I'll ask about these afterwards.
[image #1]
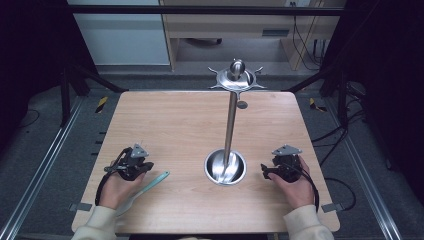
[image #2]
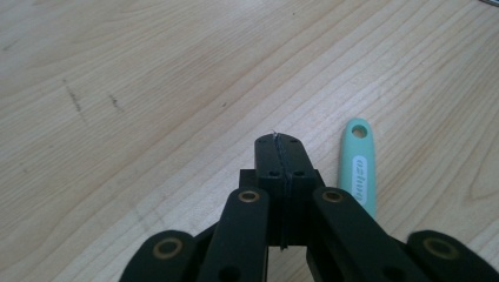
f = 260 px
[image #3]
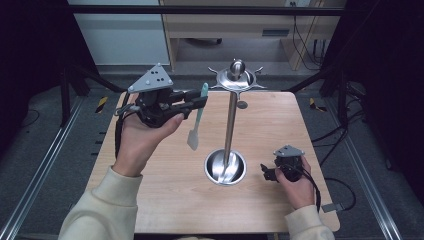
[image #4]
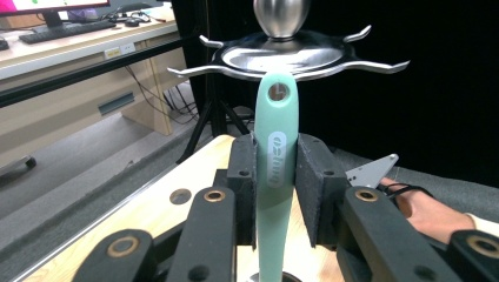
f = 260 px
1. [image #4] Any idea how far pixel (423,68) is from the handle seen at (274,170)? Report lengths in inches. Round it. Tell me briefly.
Close to 53 in.
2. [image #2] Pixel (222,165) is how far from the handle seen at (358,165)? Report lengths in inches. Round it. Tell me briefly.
Estimated: 3 in.
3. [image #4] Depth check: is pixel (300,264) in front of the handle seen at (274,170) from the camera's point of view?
no
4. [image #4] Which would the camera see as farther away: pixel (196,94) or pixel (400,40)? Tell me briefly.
Pixel (196,94) lies farther out.
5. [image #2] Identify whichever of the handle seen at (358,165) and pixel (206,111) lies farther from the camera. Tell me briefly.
Farther: pixel (206,111)
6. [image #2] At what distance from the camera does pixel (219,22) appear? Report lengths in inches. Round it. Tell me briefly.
It's roughly 7 in from the lens.
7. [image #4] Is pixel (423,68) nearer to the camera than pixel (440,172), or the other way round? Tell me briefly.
It's pixel (423,68).
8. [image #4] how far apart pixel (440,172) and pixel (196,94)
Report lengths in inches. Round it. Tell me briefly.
Roughly 62 in in a straight line.
